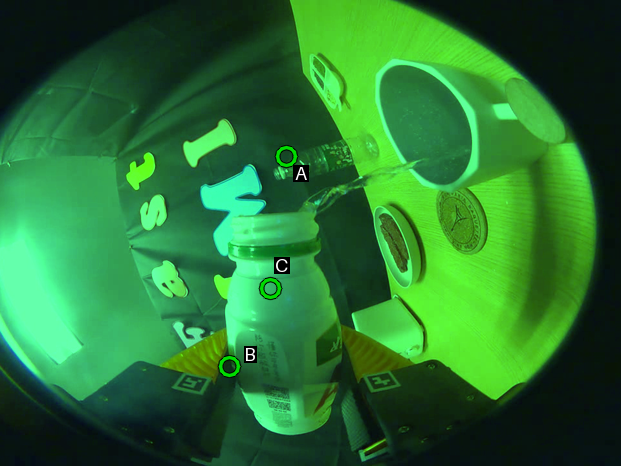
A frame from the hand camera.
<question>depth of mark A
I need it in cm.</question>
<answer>65.5 centimeters.</answer>
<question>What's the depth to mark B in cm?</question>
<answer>8.1 centimeters.</answer>
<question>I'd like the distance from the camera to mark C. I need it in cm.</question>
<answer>7.7 centimeters.</answer>
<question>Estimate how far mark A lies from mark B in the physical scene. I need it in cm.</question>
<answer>68.1 centimeters.</answer>
